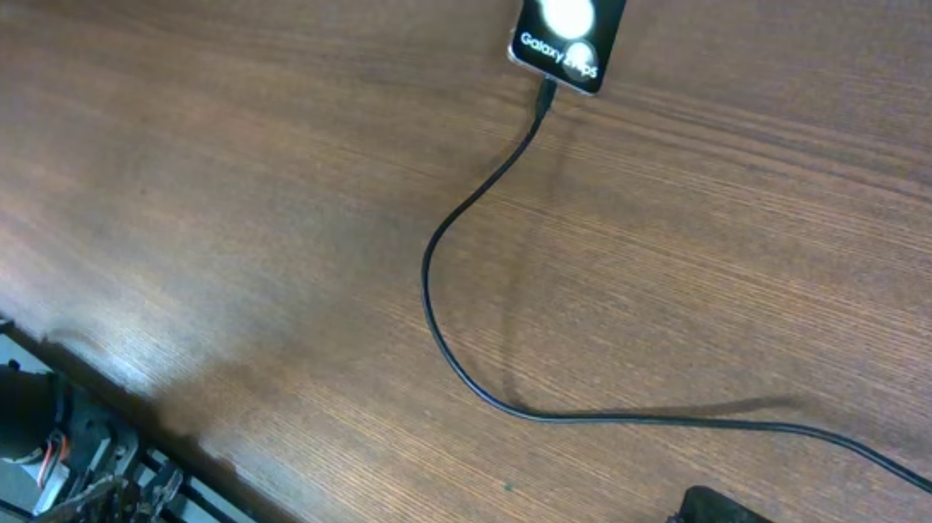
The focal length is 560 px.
Lining up with the phone — what's the left/right and up/down move for the gripper? Answer: Approximately 96 mm to the right and 83 mm up.
how far in front of the tool tip is the phone, along the approach Answer: The phone: 327 mm.
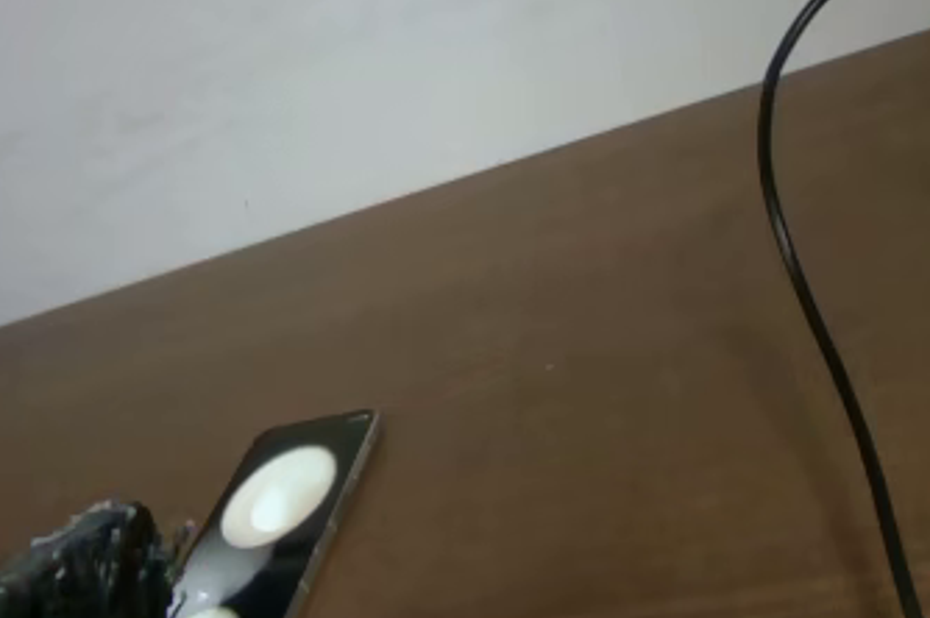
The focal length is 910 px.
how far in front of the tool tip is the phone, along the approach Answer: The phone: 229 mm.
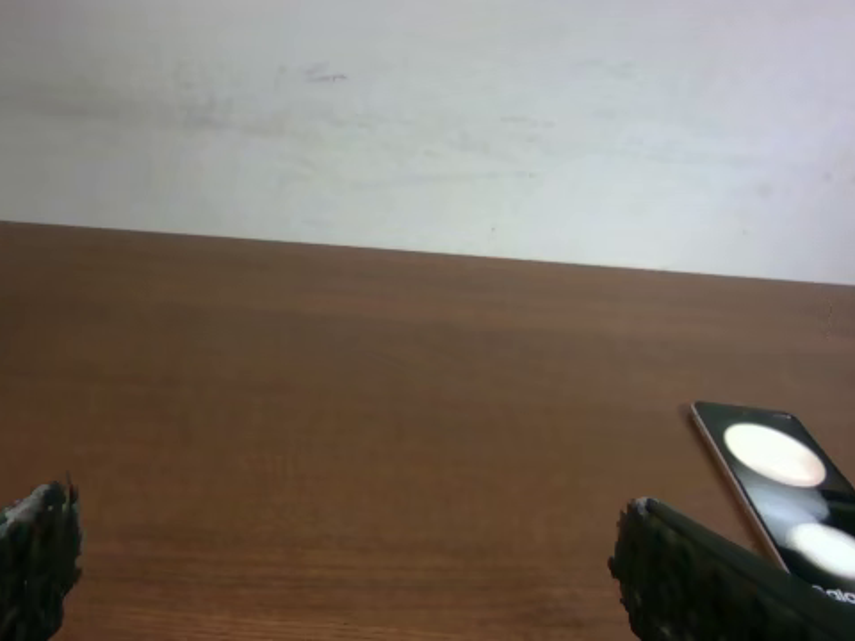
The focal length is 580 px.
how far in front of the tool tip is the phone, along the approach Answer: The phone: 160 mm.
